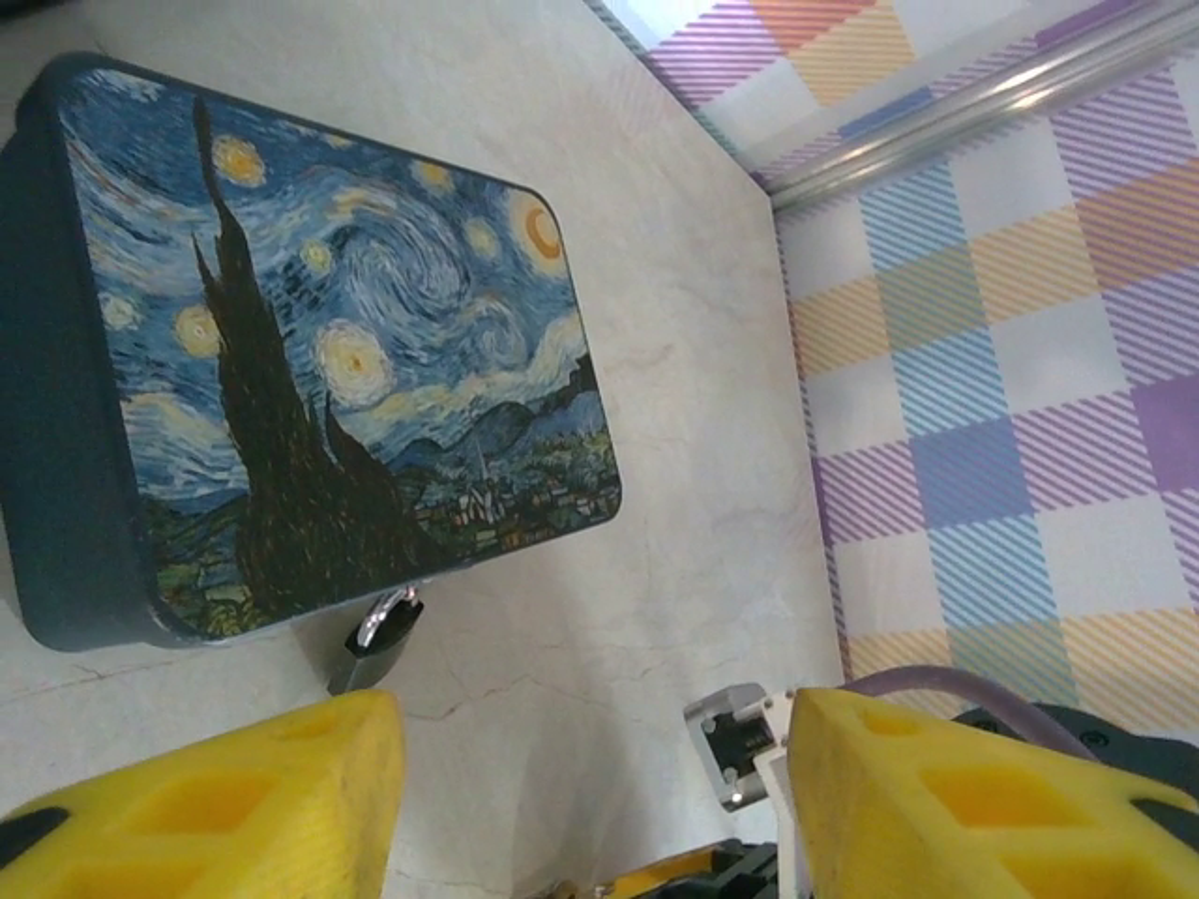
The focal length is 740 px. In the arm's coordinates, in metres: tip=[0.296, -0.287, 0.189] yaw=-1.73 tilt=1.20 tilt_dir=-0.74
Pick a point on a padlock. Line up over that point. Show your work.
Padlock: at (371, 647)
Spot straight below the gripper: (42, 765)
Error right in the image: about 0.070 m
Error up in the image: about 0.037 m
Image right, in the arm's axes = (cos(yaw), sin(yaw)) = (cos(-1.73), sin(-1.73)) = (-0.159, -0.987)
Image up, in the arm's axes = (-sin(yaw), cos(yaw)) = (0.987, -0.159)
Move = error right * image right + error up * image up = 0.070 * (-0.159, -0.987) + 0.037 * (0.987, -0.159) = (0.025, -0.075) m
New position = tip + move = (0.296, -0.287) + (0.025, -0.075) = (0.321, -0.362) m
Distance to move = sqrt(0.025^2 + (-0.075)^2) = 0.079 m
Lined up already (within 0.02 m)? 0.079 >= 0.02, so no
